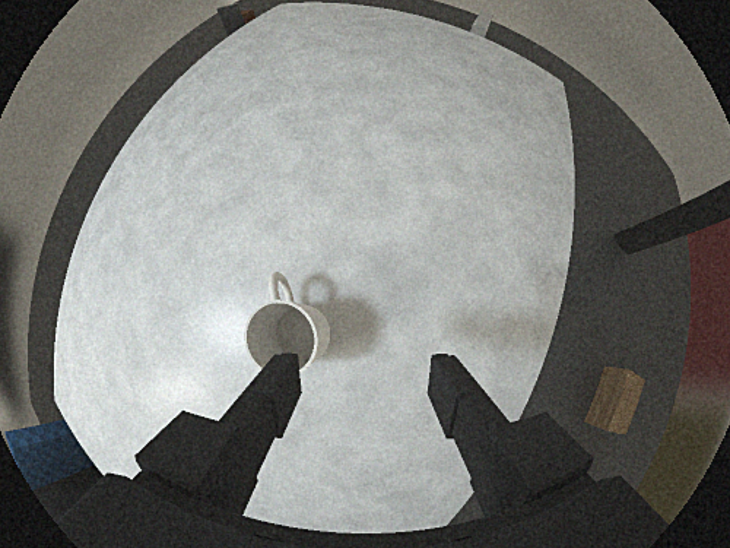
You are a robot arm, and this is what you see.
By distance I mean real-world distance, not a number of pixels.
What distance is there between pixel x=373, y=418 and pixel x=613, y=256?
225.2 cm

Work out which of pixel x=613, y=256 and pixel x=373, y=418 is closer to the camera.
pixel x=373, y=418

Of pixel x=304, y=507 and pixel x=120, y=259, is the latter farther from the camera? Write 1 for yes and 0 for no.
1

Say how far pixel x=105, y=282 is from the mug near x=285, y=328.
46.2 cm

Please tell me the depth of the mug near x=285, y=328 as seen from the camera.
31.2 cm

